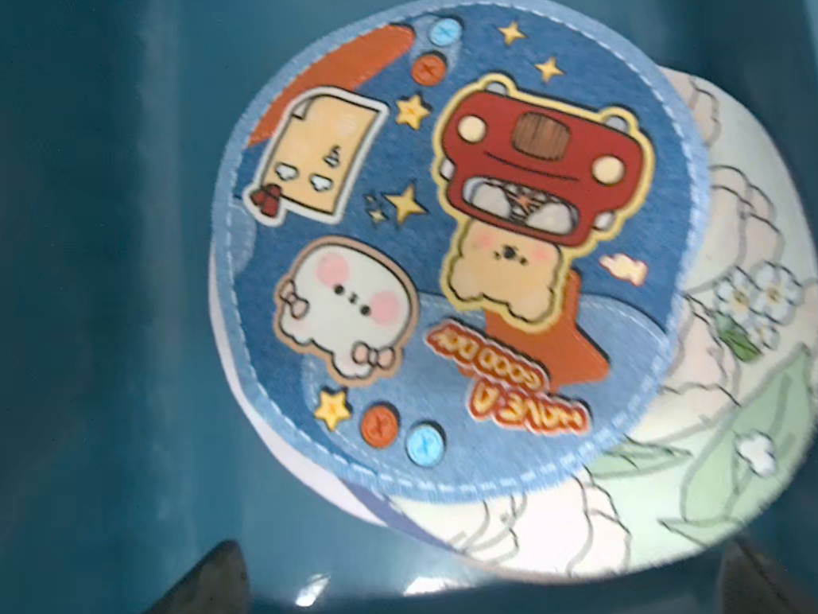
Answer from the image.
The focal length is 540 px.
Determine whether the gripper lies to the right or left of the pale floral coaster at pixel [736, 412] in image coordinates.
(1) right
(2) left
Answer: (2) left
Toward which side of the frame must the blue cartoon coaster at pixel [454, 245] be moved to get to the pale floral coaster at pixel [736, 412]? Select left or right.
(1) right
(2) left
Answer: (1) right
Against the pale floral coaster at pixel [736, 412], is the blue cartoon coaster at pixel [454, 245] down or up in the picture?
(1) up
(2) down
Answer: (1) up
